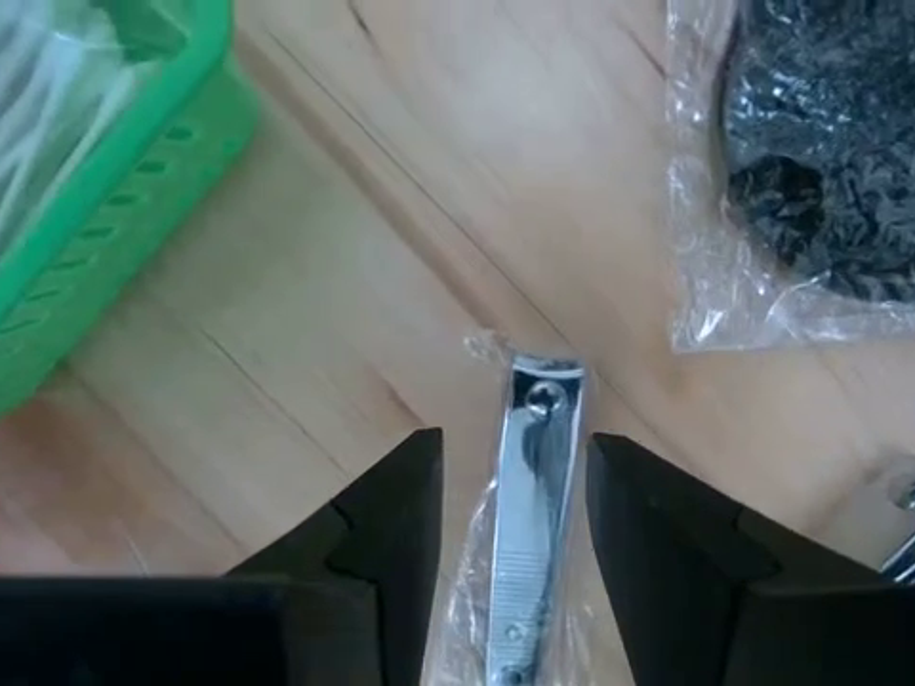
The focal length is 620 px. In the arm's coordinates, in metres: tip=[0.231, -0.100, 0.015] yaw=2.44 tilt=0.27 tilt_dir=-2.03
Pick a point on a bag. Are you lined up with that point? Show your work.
Bag: pixel (885, 153)
Where the gripper would land: (511, 421)
Error right in the image ≈ 0.071 m
Error up in the image ≈ 0.055 m
Image right, in the arm's axes = (cos(yaw), sin(yaw)) = (cos(2.44), sin(2.44)) = (-0.764, 0.645)
Image up, in the arm's axes = (-sin(yaw), cos(yaw)) = (-0.645, -0.764)
Move = error right * image right + error up * image up = 0.071 * (-0.764, 0.645) + 0.055 * (-0.645, -0.764) = (-0.090, 0.004) m
Goal = tip + move = (0.231, -0.100) + (-0.090, 0.004) = (0.141, -0.096) m
Length of the move = sqrt((-0.090)^2 + 0.004^2) = 0.090 m
Lined up (within 0.02 m)? 0.090 >= 0.02, so no
